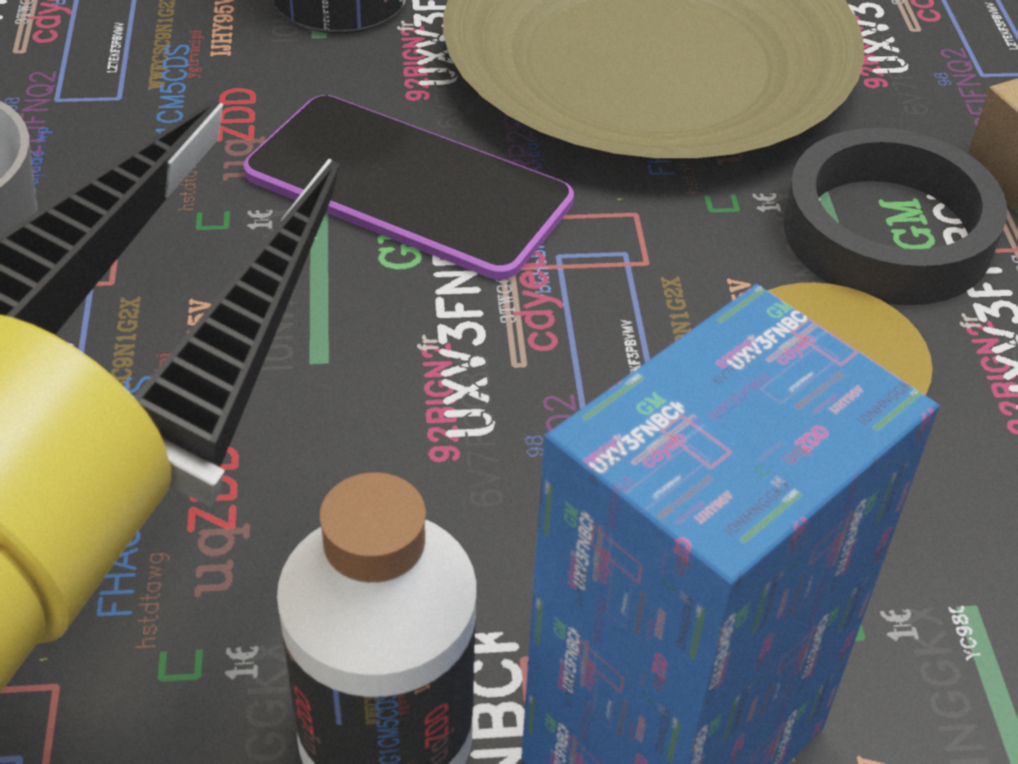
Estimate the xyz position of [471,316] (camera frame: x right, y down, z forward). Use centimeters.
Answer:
(-1.7, -2.9, 65.5)

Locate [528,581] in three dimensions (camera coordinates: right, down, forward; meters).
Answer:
(0.007, 0.075, 0.559)

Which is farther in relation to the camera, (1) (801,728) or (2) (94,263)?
(1) (801,728)

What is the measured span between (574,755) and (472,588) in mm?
68

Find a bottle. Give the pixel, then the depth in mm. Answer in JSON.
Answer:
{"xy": [379, 631], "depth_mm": 430}

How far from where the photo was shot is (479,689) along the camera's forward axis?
0.527m

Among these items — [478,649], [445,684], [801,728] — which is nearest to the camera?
[445,684]

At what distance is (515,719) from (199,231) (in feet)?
0.953

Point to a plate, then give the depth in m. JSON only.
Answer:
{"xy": [659, 69], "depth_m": 0.779}

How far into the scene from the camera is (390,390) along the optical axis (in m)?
0.623

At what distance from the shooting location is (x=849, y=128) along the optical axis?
0.756 metres

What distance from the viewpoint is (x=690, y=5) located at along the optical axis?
82.1cm

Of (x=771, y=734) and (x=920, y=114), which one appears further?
(x=920, y=114)

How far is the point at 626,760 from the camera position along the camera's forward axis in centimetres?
44.6

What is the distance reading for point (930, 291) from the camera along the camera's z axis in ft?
2.175

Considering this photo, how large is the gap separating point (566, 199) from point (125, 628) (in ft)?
0.946

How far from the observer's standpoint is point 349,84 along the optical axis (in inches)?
30.25

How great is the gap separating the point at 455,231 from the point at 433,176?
0.041 meters

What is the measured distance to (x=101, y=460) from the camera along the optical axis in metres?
0.385
